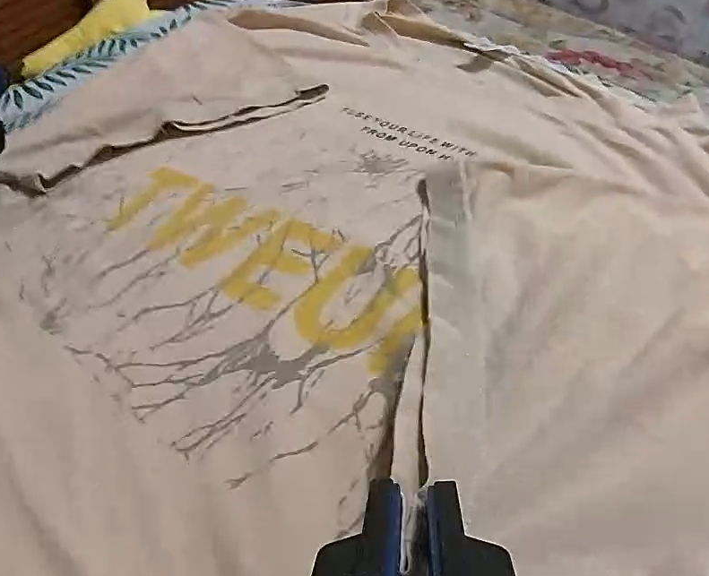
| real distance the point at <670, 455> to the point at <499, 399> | 56 millimeters |
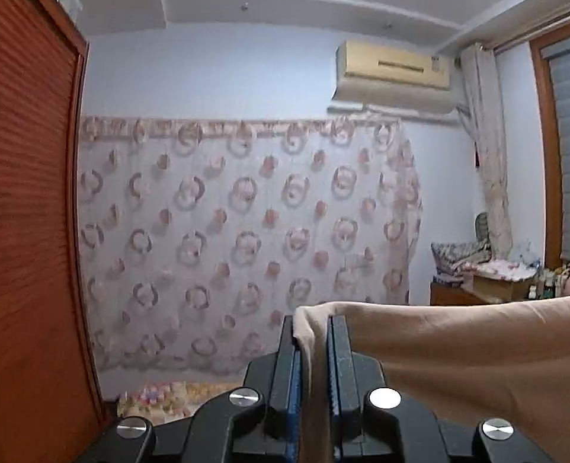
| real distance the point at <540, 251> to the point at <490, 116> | 995 millimeters |
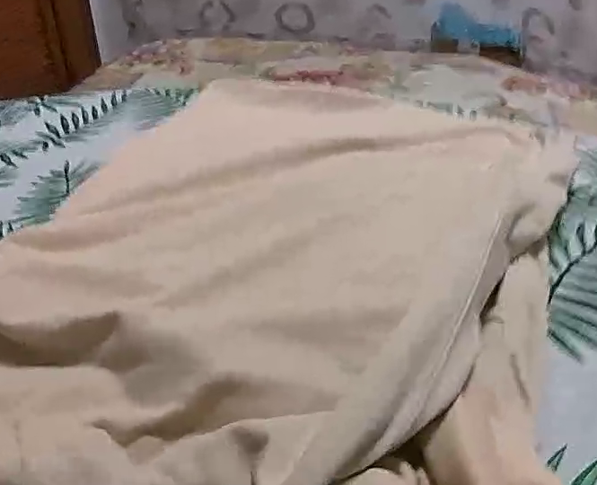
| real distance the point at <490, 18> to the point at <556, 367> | 2066 millimeters |
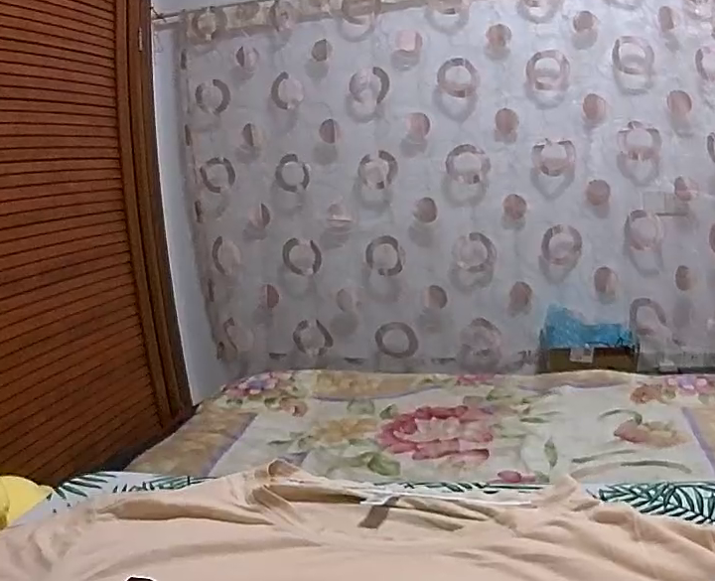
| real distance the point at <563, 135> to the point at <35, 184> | 1722 millimeters |
